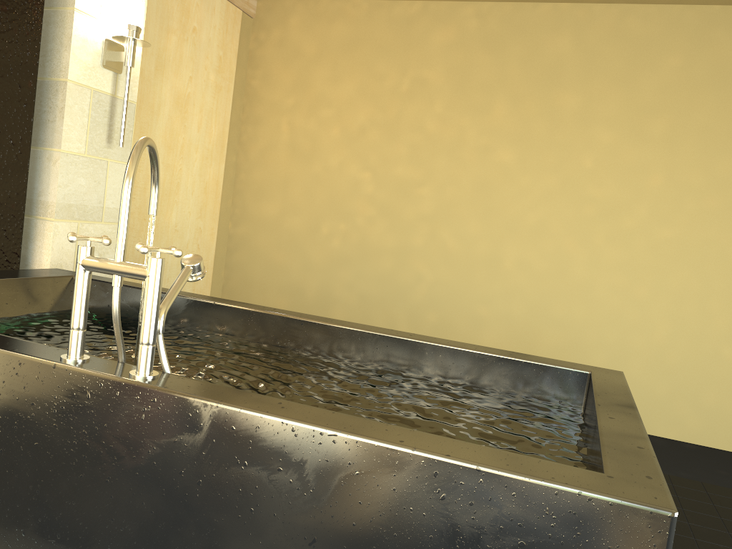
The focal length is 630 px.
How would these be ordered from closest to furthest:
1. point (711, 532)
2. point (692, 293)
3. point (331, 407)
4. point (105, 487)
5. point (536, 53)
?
point (105, 487) < point (331, 407) < point (711, 532) < point (692, 293) < point (536, 53)

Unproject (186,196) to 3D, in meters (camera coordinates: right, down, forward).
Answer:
(-1.22, -0.46, 4.29)

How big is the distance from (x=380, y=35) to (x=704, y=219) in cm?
245

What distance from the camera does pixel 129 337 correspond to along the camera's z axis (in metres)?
2.00

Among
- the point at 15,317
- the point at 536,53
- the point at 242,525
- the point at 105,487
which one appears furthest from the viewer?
the point at 536,53

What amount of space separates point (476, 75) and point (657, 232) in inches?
61.2

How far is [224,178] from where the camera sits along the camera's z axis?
4.74m

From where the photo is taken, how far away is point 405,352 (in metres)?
2.00

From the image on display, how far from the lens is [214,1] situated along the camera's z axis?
427cm

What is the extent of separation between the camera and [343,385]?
1.76 metres

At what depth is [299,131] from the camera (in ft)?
15.4

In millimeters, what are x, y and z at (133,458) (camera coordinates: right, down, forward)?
(-425, 354, 1158)

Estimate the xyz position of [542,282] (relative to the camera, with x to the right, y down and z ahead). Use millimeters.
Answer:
(1164, 118, 4171)

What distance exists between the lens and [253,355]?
198 cm

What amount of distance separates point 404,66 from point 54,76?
2.38m

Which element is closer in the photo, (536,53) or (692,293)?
(692,293)

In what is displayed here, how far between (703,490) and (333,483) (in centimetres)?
281

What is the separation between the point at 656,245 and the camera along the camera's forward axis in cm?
395

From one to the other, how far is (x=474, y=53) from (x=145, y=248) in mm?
3610

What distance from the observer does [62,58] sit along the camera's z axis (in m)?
2.79

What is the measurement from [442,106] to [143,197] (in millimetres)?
2063

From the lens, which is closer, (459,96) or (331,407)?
(331,407)

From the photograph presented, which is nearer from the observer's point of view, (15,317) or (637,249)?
(15,317)
